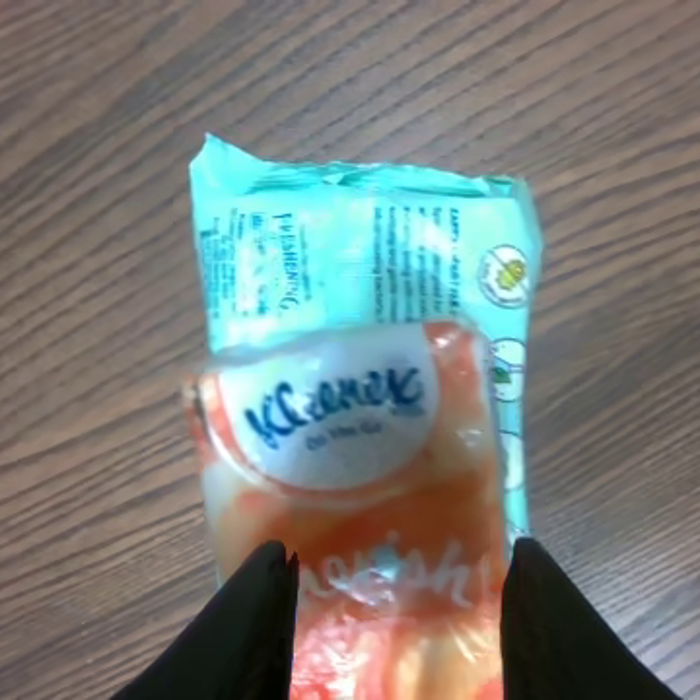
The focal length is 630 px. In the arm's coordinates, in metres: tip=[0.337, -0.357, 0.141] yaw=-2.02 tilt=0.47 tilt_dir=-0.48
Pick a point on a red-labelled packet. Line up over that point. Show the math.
Red-labelled packet: pixel (341, 419)
Where the gripper would land: (387, 553)
Offset right in the picture ~ -0.008 m
Offset up in the picture ~ 0.023 m
Picture right, in the arm's axes = (cos(yaw), sin(yaw)) = (cos(-2.02), sin(-2.02)) = (-0.434, -0.901)
Picture up, in the arm's axes = (-sin(yaw), cos(yaw)) = (0.901, -0.434)
Move = offset right * picture right + offset up * picture up = -0.008 * (-0.434, -0.901) + 0.023 * (0.901, -0.434) = (0.024, -0.003) m
New position = tip + move = (0.337, -0.357) + (0.024, -0.003) = (0.361, -0.360) m
Distance to move = sqrt(0.024**2 + (-0.003)**2) = 0.024 m
Lined up before the move (within 0.02 m)? 0.024 >= 0.02, so no
